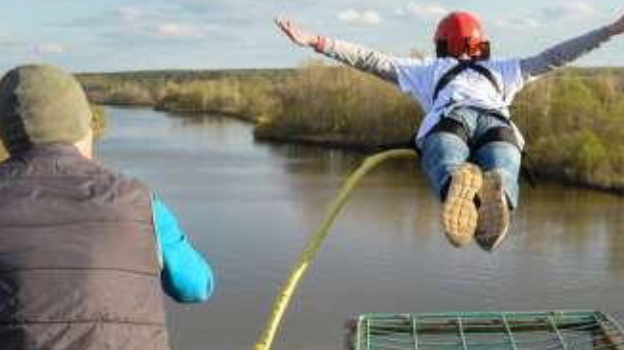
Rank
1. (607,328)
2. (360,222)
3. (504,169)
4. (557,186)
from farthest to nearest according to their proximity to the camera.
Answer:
(557,186)
(360,222)
(504,169)
(607,328)

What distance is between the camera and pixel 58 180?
6.46ft

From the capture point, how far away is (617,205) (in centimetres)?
4449

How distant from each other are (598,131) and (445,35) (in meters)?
51.5

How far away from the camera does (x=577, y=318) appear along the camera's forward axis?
2.87 metres

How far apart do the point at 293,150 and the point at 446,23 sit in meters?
65.7

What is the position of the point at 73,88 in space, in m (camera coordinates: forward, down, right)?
(2.08, -0.17, -0.48)

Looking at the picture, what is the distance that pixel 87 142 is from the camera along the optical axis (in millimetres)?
2144

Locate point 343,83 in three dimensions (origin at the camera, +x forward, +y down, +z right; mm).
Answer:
(70817, -6462, 2237)

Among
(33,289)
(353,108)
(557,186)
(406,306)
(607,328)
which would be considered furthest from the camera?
(353,108)

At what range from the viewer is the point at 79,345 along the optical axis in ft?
6.28

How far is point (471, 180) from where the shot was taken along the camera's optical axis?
3892mm

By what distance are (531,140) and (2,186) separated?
5499 cm

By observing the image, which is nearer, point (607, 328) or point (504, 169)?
point (607, 328)

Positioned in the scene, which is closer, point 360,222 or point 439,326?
point 439,326

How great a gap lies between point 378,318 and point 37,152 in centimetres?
133

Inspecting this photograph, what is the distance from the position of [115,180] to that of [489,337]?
128 centimetres

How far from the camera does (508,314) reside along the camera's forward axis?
2927 mm

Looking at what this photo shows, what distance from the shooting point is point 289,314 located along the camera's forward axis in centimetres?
2581

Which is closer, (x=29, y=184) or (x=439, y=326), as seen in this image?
(x=29, y=184)

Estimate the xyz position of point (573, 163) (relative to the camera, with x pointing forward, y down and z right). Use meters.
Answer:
(52.92, -0.60, 13.99)

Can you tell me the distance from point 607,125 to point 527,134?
4.90 meters

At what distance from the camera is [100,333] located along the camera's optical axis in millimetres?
1926
